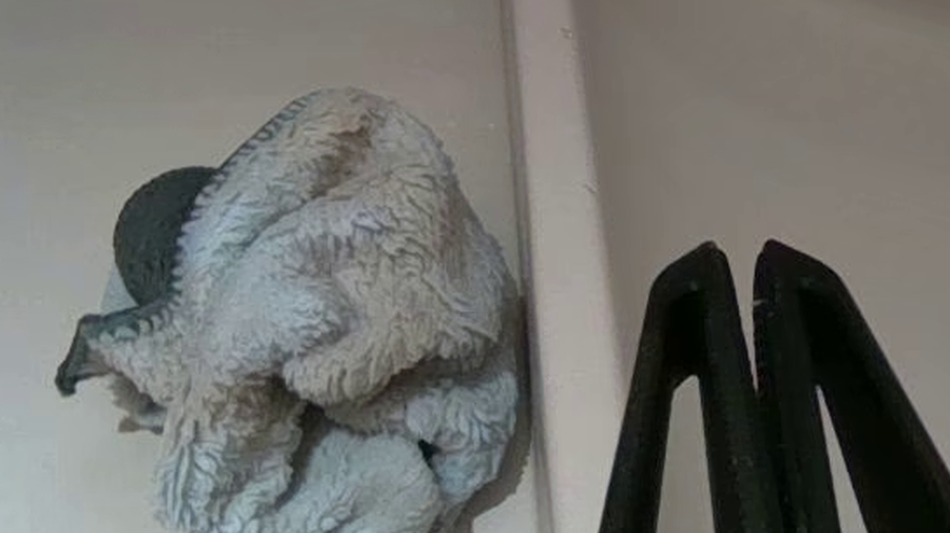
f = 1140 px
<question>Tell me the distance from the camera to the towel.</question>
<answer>The depth is 8.3in.</answer>
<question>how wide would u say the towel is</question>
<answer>About 3.2in, judging by the image.</answer>
